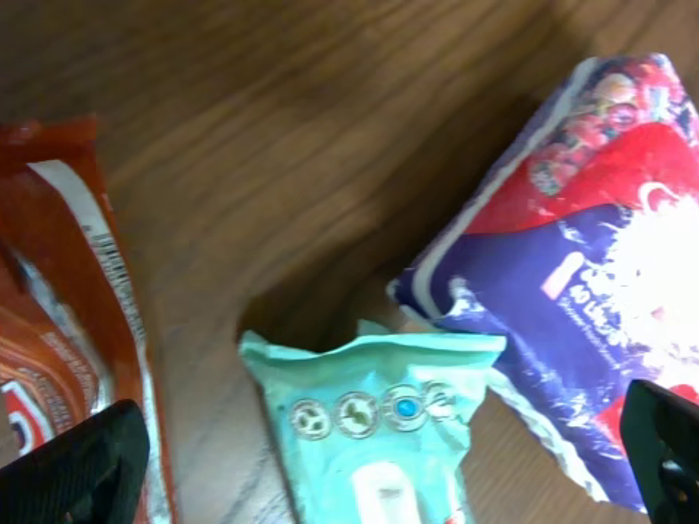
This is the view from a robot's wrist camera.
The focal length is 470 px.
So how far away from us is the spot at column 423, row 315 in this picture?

15.2cm

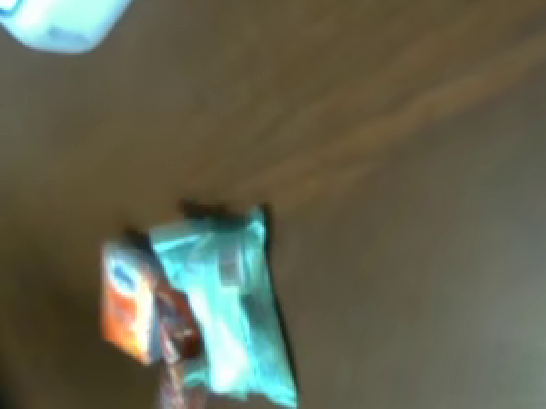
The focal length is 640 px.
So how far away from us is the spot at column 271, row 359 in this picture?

41.1cm

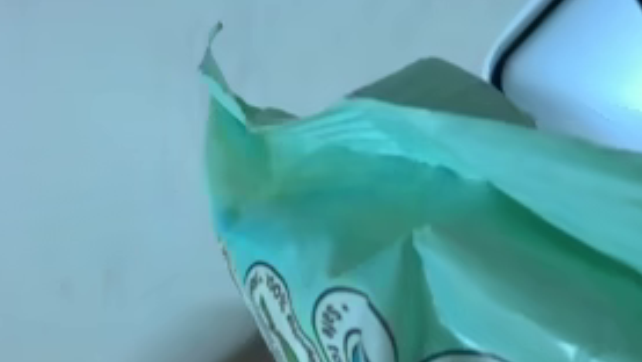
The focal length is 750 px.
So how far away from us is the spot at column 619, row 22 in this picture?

23.2cm

